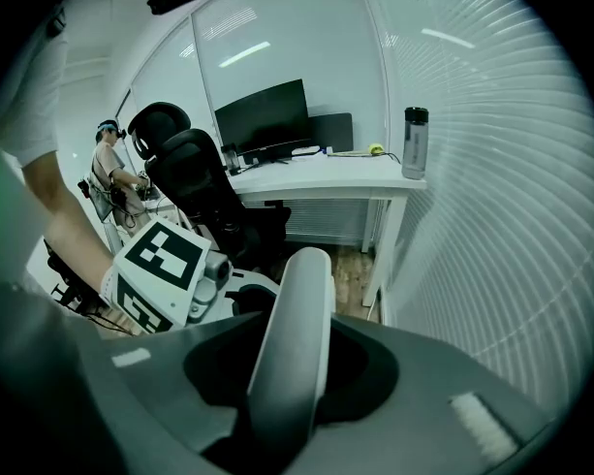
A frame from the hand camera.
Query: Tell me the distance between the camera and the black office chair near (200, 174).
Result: Looks like 18.3 inches.
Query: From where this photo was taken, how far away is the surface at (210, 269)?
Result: Looks like 4.6 inches.
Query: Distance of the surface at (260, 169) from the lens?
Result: 32.9 inches.
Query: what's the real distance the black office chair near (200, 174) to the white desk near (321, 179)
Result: Close to 17.5 inches.
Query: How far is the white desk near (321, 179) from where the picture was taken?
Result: Estimated at 17.4 inches.
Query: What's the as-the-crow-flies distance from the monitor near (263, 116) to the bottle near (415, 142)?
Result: Close to 32.4 inches.
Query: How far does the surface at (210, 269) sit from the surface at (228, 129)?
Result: That's roughly 43.3 inches.
